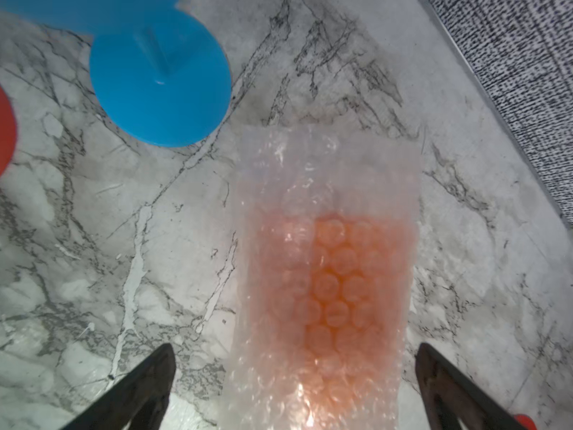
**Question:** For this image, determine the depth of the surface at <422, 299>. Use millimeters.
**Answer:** Approximately 198 mm.

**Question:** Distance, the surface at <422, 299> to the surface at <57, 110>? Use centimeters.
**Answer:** Approximately 27.3 cm.

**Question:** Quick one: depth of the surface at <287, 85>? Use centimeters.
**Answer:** Approximately 16.2 cm.

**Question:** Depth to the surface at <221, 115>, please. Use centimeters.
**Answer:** Approximately 15.1 cm.

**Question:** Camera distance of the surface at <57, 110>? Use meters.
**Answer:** Approximately 0.132 m.

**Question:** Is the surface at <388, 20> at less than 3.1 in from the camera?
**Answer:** Nope.

